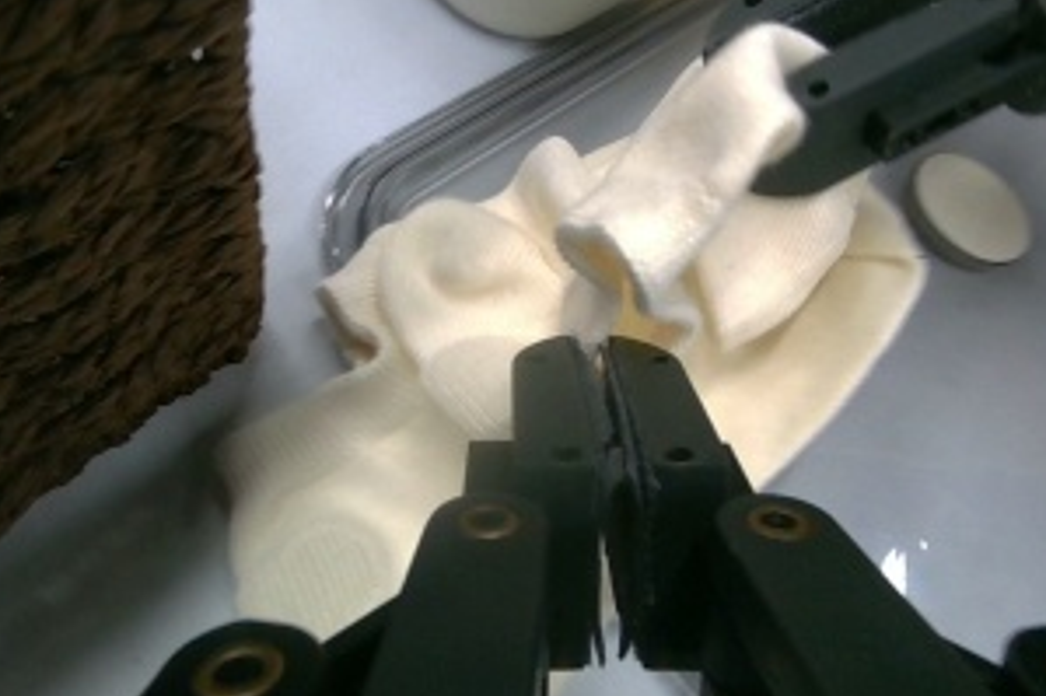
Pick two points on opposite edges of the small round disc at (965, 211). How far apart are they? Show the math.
Physical size ~ 3.4 cm
Opposite edges: (921, 167), (1013, 259)
Size in the image = sqrt((1013 - 921)**2 + (259 - 167)**2) = 130 px
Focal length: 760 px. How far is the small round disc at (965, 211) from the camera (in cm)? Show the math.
Distance = focal length * physical size / size in the image = 760 * 3.4 / 130 = 19.9 cm
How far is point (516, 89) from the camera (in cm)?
18.5
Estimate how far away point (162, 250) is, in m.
0.098
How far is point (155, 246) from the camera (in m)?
0.097
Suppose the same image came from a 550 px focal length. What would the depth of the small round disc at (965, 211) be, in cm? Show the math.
Distance = focal length * physical size / size in the image = 550 * 3.4 / 130 = 14.4 cm
